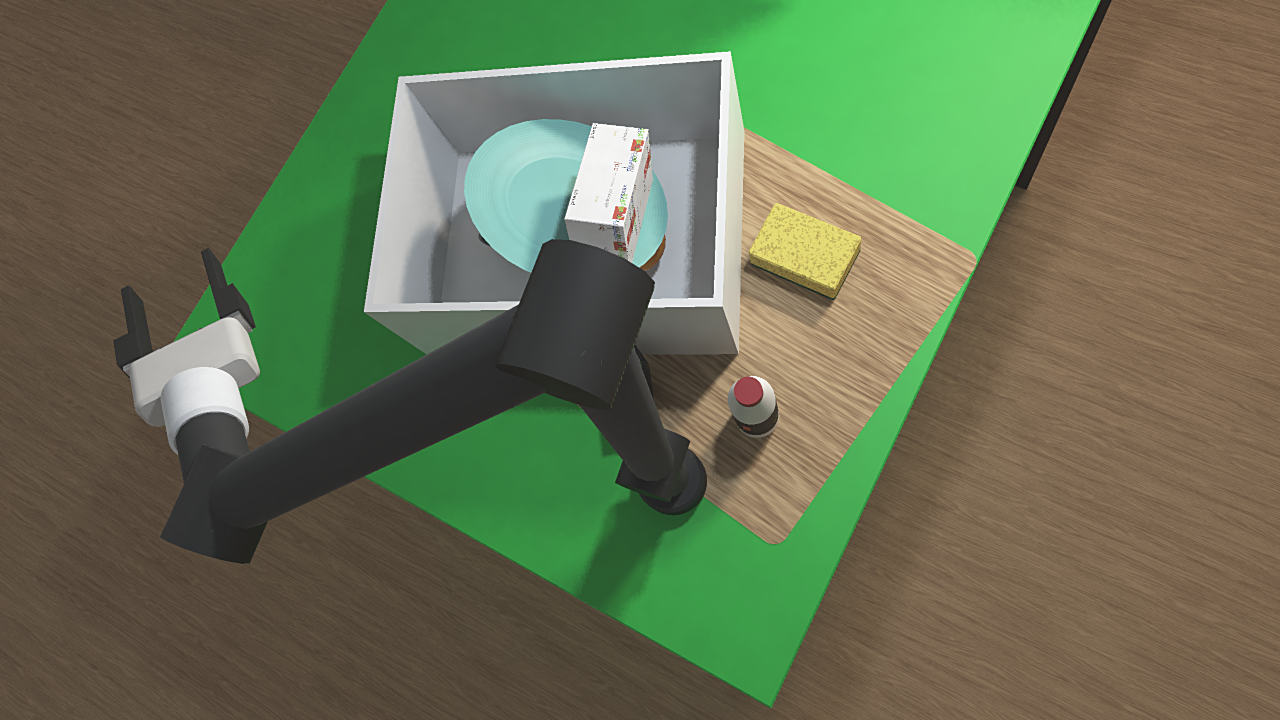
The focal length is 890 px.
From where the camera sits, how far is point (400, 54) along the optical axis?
1.298 meters

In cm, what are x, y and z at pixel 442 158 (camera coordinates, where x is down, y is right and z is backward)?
(-26.5, -26.0, -117.1)

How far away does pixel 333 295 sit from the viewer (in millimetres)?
1205

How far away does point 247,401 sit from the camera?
3.891 feet

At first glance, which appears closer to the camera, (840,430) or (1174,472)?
(840,430)

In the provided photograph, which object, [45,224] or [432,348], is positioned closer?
[432,348]

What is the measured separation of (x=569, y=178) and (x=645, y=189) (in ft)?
0.361

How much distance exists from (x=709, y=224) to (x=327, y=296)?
1.723ft

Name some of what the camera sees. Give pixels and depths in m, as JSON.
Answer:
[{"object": "sponge", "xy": [805, 251], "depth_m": 1.046}]

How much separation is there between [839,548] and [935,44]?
2.116ft

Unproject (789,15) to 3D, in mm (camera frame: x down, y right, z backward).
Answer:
(-458, 199, -1185)

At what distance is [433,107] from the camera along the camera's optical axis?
111.7 centimetres

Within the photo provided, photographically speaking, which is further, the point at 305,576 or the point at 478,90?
the point at 305,576

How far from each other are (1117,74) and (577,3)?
1413 millimetres

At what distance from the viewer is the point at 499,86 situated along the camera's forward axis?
41.89 inches

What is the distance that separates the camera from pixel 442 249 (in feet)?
3.839

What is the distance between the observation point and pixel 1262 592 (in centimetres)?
168.4

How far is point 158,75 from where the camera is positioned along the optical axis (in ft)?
8.604
